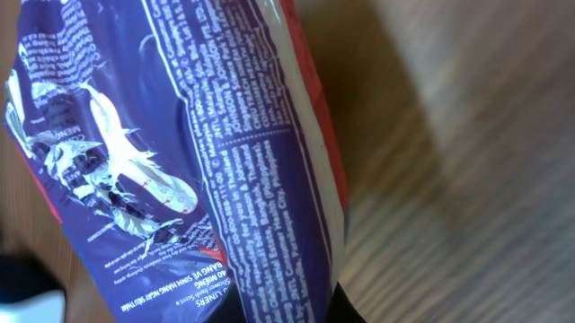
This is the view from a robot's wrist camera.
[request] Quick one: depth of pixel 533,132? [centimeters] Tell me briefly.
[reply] In camera coordinates, pixel 533,132 has a depth of 12.2 cm.
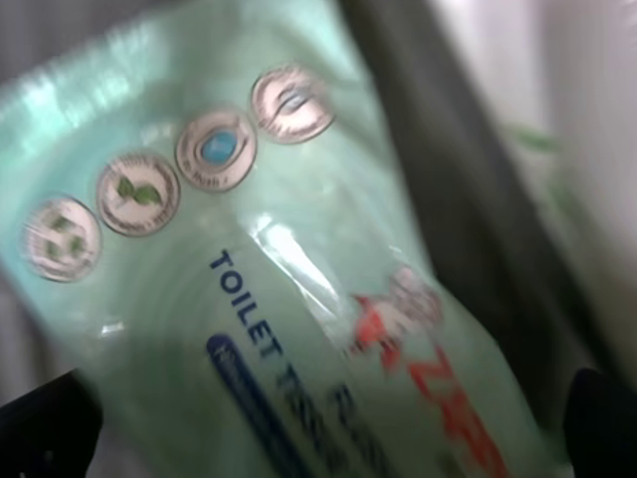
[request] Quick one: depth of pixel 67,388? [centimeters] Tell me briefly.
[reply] In camera coordinates, pixel 67,388 has a depth of 8.5 cm.
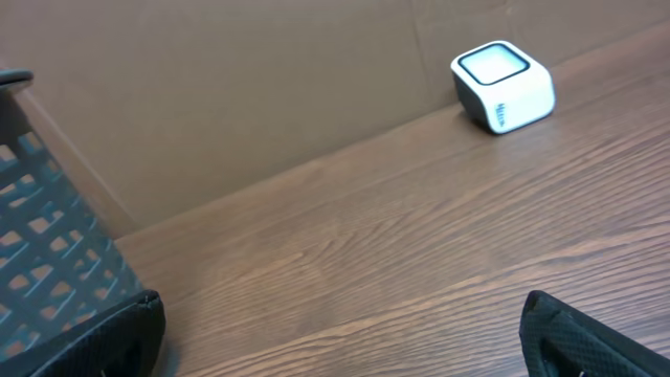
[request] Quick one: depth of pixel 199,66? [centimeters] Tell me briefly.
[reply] In camera coordinates, pixel 199,66 has a depth of 57.2 cm.
